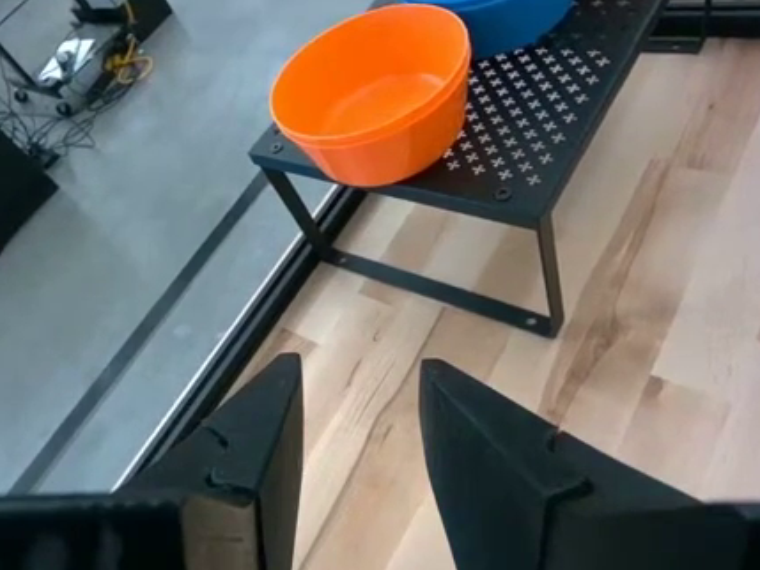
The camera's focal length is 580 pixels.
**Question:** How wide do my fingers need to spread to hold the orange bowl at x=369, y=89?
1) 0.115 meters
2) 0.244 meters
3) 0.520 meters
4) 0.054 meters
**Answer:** 1)

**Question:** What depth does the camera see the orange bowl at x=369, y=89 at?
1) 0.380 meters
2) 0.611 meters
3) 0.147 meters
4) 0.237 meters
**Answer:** 1)

